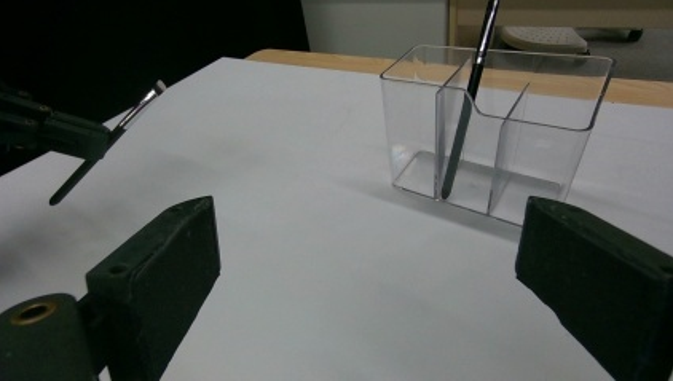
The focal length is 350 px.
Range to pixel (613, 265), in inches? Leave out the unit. 2.7
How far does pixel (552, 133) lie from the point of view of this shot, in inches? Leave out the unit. 7.5
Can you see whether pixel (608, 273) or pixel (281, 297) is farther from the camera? pixel (281, 297)
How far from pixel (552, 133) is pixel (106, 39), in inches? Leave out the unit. 54.1
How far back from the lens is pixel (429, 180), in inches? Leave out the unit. 10.6
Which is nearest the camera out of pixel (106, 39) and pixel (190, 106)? pixel (190, 106)
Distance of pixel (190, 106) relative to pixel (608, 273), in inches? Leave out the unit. 21.3
